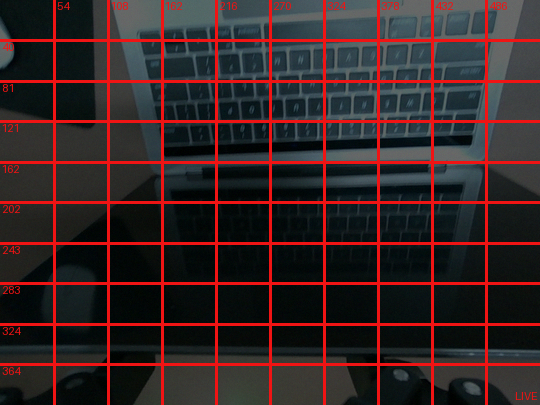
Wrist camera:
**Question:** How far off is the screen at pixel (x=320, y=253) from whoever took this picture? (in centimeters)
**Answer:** 17.3 centimetres

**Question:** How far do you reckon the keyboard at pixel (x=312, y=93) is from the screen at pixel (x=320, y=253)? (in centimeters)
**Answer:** 15.2 centimetres

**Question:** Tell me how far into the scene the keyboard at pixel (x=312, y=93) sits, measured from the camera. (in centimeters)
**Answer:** 26.9 centimetres

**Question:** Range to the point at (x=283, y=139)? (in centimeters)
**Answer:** 28.7 centimetres

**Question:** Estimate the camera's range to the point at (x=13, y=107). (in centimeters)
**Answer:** 29.5 centimetres

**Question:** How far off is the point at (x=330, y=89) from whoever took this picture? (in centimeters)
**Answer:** 26.7 centimetres

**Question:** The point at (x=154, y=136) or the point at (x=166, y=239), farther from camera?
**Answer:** the point at (x=154, y=136)

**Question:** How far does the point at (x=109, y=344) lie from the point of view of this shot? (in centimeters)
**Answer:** 12.2 centimetres

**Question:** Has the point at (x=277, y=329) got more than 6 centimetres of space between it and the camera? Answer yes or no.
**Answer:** yes

